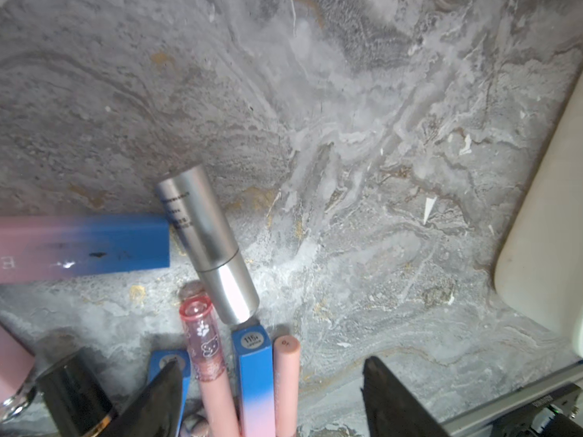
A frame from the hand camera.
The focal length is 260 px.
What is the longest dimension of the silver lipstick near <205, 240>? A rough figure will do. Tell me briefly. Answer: 7cm or so.
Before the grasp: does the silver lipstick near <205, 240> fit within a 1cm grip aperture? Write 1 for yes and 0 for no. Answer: 0
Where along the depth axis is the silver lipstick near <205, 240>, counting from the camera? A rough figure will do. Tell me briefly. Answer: I'd estimate 12cm.
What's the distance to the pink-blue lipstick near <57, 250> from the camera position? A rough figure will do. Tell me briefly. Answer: Estimated at 10cm.
